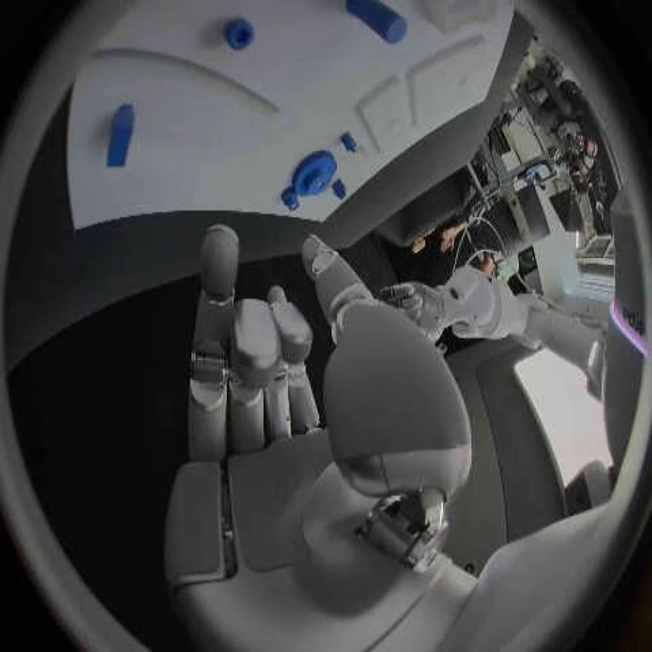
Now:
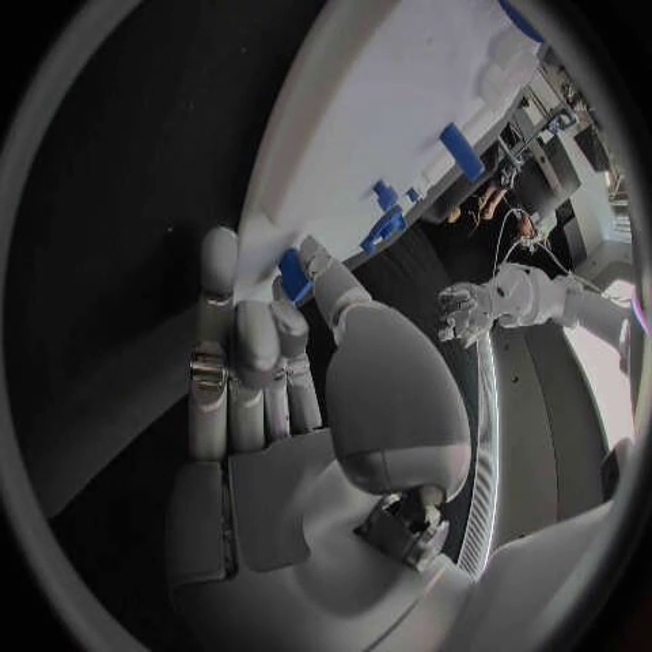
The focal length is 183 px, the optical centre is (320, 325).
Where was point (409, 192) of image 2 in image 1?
[343, 136]
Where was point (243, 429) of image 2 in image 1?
moved
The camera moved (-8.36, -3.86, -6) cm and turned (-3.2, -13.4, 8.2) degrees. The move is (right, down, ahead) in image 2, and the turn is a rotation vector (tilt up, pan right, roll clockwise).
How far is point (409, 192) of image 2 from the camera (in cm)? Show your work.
Same point in image 1: (343, 136)
Lens distortion: too large to triangulate
Estimated depth ≈ 20.6 cm
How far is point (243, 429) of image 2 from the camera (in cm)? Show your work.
Same point in image 1: it moved, so can't triangulate
Estimated depth ≈ 8.1 cm
